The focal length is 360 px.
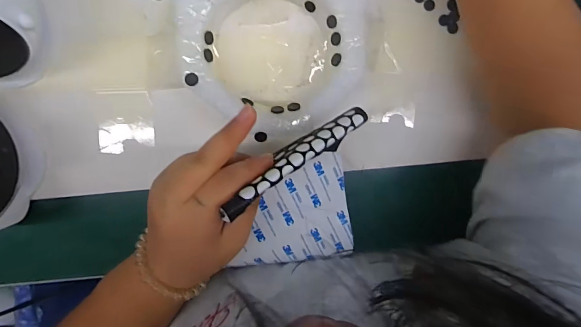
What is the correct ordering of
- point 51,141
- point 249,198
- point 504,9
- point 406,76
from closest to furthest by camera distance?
point 249,198
point 504,9
point 51,141
point 406,76

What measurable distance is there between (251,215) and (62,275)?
0.728 ft

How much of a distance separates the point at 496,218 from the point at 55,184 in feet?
1.14

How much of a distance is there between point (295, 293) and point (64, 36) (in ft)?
0.90

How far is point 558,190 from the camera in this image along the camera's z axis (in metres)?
0.23

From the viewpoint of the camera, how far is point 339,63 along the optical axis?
291 millimetres

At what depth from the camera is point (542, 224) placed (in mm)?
228

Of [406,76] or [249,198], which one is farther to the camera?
[406,76]

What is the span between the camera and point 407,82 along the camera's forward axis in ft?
1.11

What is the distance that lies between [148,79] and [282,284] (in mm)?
204

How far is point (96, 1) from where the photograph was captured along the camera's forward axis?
11.58 inches

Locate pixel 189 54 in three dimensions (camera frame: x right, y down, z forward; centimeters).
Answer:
(-7.6, -8.2, 27.4)

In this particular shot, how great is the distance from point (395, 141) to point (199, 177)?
0.20m

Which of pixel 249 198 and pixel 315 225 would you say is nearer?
pixel 249 198

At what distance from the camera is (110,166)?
1.016 feet

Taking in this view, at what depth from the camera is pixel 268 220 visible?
0.30 metres

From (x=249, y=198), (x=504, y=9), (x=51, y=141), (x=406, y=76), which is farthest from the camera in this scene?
(x=406, y=76)

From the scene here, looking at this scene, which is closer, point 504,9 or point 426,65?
point 504,9

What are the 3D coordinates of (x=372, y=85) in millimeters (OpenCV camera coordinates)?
(75, -71, 331)

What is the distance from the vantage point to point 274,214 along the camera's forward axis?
0.986 ft

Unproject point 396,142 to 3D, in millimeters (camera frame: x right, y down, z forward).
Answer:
(98, -19, 336)

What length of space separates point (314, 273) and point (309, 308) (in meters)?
0.04

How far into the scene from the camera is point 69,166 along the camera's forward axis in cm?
30.5
